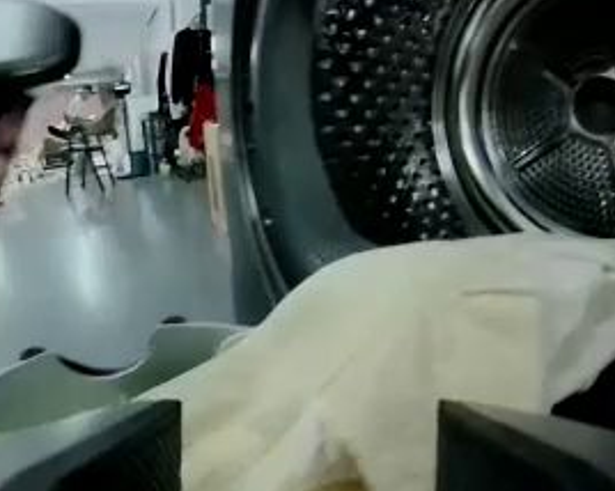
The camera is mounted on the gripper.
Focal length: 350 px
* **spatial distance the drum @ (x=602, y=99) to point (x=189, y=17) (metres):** 4.269
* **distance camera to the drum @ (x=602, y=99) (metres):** 0.406
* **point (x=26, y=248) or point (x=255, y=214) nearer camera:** point (x=255, y=214)
